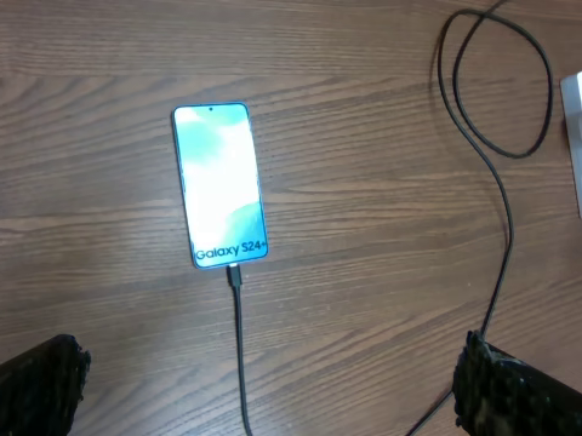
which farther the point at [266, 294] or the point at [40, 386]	the point at [266, 294]
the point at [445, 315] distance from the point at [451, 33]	355 mm
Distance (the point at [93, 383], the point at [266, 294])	176 mm
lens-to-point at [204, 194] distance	377 mm
